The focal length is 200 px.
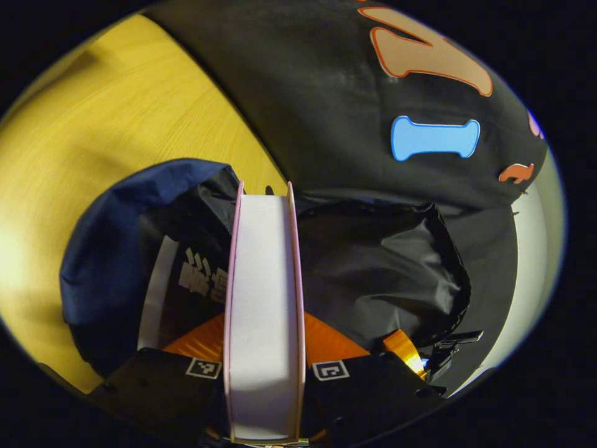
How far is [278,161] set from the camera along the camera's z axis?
48.8 cm

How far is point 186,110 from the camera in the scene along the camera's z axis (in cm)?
22.5

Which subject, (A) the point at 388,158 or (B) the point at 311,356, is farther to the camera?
(A) the point at 388,158

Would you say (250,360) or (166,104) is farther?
(166,104)

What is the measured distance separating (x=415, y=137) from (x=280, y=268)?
0.47 metres

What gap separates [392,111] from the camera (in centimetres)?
31.9

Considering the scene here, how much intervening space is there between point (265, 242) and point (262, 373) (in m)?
0.08

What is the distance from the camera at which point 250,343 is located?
0.08 meters

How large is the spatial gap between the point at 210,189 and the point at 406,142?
17.37 inches

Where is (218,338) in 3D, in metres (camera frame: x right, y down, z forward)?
(-0.041, 0.071, 0.085)

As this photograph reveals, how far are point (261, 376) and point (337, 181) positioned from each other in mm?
545

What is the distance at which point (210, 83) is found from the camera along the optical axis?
0.860 feet

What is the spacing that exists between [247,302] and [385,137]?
1.508ft

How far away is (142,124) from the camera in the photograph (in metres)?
0.16

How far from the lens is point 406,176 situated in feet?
1.69

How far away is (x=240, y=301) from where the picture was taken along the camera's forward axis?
90 millimetres

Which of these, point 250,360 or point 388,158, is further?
point 388,158

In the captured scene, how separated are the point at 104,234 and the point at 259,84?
1.162 ft

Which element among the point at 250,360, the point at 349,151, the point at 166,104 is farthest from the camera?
the point at 349,151

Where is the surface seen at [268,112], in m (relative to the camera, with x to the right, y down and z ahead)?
(-0.050, -0.252, 0.337)

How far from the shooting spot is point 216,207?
227mm

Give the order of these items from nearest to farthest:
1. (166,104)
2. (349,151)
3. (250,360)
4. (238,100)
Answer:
(250,360) → (166,104) → (238,100) → (349,151)

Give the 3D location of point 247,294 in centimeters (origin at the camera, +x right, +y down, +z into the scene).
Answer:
(-2.5, 4.1, 9.3)
